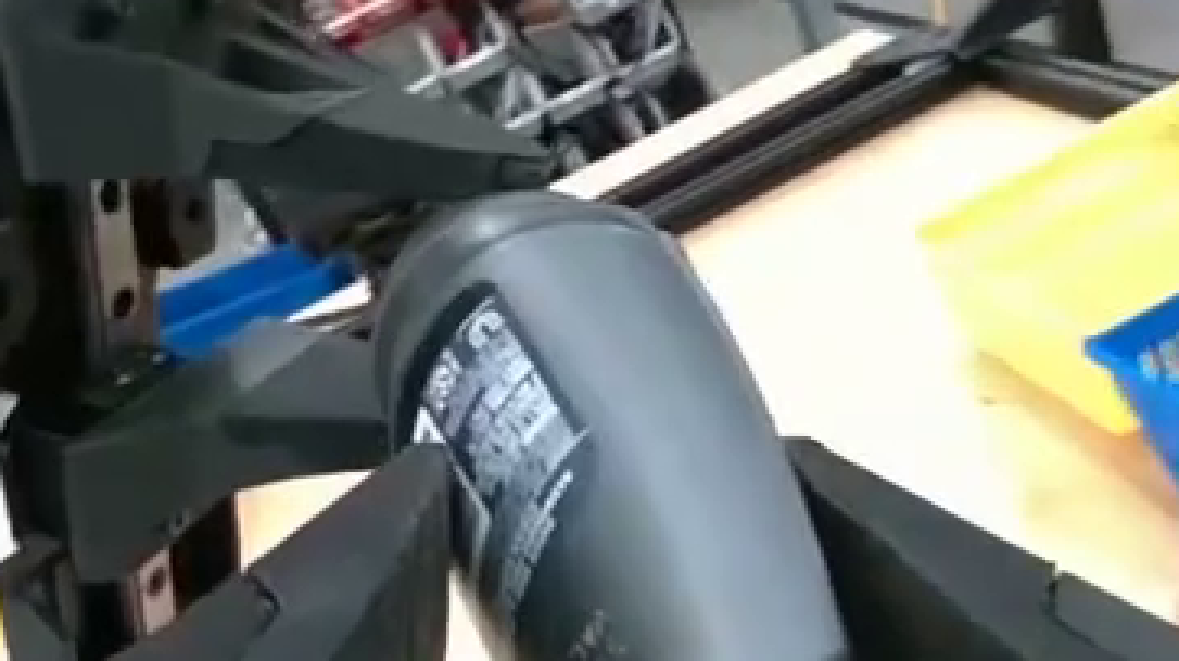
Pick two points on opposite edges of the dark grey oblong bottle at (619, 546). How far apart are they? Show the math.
Actual size ≈ 3.1 cm
Opposite edges: (475, 611), (790, 470)
Apparent size = sqrt((790 - 475)^2 + (611 - 470)^2) = 345 px
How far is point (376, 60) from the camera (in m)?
2.19
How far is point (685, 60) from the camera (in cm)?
227.7
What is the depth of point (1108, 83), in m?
0.53
